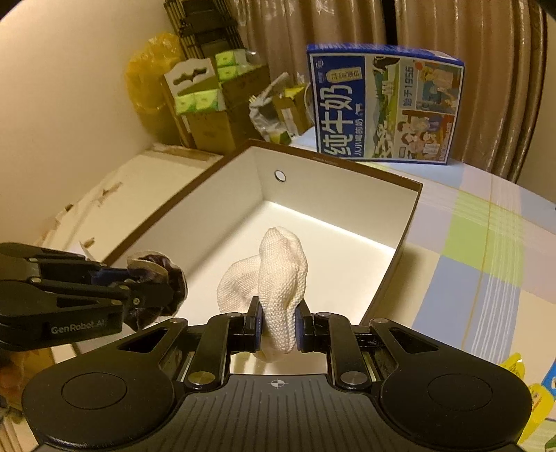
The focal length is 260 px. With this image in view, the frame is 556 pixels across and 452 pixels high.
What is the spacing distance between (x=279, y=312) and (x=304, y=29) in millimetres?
1611

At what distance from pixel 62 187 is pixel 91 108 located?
18.76 inches

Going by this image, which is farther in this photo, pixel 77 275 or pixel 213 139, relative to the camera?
pixel 213 139

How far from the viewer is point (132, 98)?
113.1cm

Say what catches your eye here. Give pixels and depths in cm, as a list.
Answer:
- white sock (278, 278): 12.5 cm
- tabletop (487, 243): 30.1 cm

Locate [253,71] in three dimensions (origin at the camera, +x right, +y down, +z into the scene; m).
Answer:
(-0.117, -0.775, 1.009)

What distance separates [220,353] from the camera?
0.068 meters

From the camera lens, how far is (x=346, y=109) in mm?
393

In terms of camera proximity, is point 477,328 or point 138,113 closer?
point 477,328

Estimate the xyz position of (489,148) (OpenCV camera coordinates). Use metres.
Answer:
(1.067, -0.459, 0.923)

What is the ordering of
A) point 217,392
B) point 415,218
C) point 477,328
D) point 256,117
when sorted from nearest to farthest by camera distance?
point 217,392, point 477,328, point 415,218, point 256,117

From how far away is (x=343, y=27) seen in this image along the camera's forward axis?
40.09 inches

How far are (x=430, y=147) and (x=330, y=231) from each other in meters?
0.277

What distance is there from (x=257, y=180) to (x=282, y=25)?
1.431m

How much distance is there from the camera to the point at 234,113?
99.6cm

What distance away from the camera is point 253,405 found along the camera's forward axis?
4.8 centimetres

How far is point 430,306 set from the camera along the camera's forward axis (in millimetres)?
264

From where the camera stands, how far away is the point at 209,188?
1.055 ft
